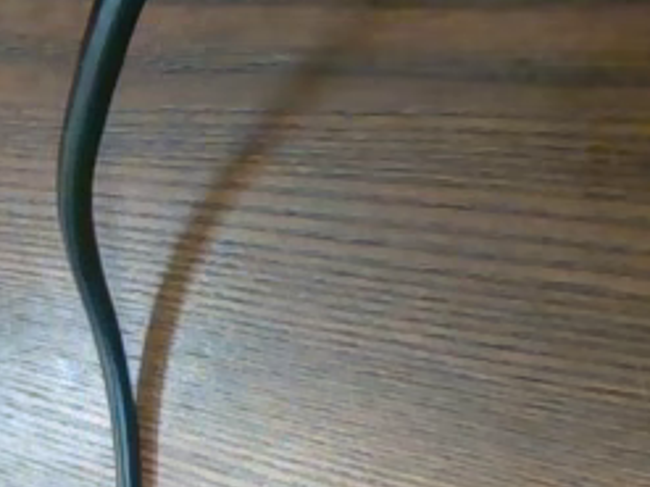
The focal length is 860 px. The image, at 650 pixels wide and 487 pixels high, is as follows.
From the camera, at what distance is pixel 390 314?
0.408ft

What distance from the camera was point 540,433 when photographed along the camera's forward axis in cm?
11.6

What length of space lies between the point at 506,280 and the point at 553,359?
1.2 centimetres

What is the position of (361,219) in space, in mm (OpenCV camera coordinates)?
(5, -3, 123)

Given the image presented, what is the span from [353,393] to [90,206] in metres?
0.06

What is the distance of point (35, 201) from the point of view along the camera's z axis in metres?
0.16

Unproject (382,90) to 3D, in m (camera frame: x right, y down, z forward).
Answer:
(0.008, -0.020, 0.116)

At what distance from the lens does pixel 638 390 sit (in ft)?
0.35

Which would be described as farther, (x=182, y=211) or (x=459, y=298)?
(x=182, y=211)

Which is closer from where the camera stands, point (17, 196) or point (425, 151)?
point (425, 151)

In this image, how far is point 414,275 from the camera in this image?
121 millimetres

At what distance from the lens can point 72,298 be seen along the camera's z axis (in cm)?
16.3

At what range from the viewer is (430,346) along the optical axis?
4.81 inches

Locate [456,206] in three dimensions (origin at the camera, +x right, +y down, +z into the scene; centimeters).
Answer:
(1.8, -0.5, 11.4)

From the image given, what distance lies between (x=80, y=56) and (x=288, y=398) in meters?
0.06

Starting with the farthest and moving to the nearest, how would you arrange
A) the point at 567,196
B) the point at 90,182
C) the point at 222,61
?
the point at 90,182 > the point at 222,61 > the point at 567,196

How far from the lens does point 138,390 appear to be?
16.0cm

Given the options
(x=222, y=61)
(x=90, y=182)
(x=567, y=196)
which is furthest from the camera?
(x=90, y=182)

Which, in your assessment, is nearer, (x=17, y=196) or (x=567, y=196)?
(x=567, y=196)

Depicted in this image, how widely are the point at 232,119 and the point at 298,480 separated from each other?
6.1cm

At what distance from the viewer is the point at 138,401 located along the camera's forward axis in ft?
0.53

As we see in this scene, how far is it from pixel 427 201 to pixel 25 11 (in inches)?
3.11
